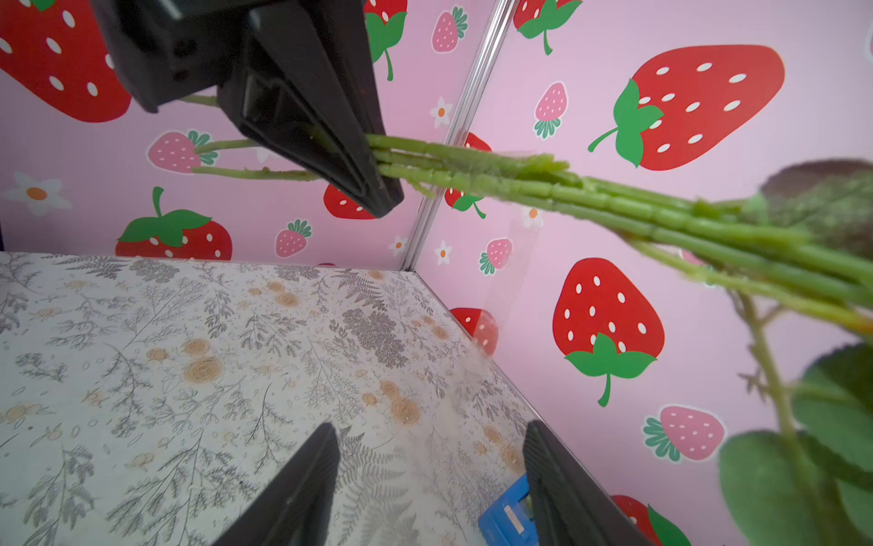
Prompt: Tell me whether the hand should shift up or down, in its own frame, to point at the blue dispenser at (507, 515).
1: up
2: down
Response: 2

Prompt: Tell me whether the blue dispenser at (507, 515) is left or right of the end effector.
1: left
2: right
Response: 2

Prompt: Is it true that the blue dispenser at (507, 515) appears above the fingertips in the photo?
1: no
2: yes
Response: 1

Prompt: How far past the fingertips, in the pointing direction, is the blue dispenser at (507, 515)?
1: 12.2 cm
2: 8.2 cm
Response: 1

